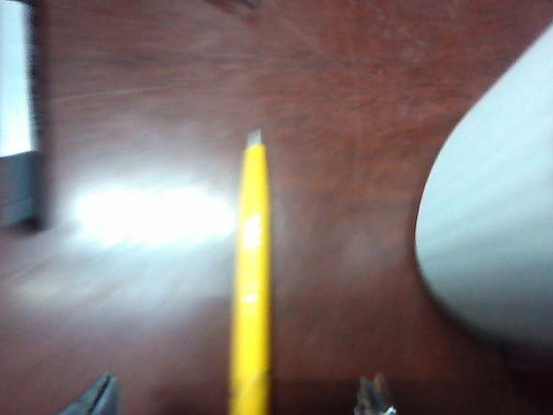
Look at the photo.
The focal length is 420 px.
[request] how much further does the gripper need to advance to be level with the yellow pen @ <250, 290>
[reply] 3.8 cm
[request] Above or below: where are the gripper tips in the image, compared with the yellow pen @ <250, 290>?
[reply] below
